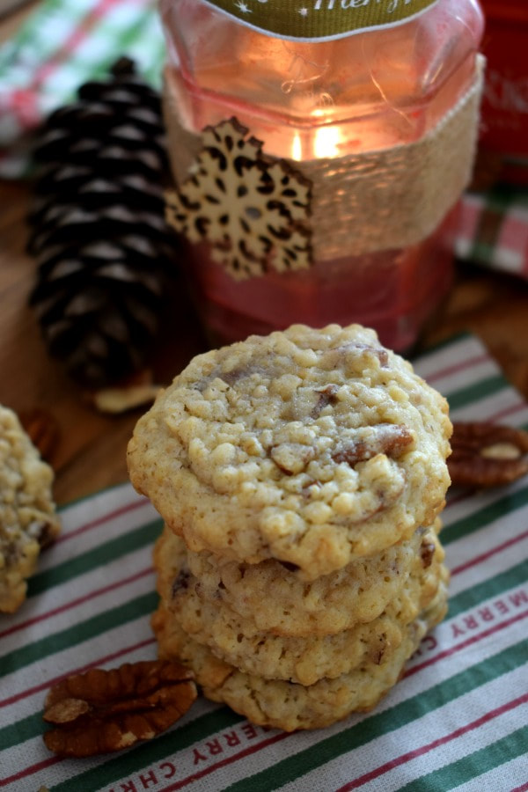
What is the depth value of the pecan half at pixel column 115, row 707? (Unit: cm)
31.2
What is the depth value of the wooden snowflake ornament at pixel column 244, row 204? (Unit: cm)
34.7
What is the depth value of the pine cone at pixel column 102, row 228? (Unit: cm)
37.7
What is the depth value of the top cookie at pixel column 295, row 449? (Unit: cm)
28.7
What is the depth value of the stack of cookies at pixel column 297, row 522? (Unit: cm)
27.7
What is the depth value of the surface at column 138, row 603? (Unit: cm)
33.7
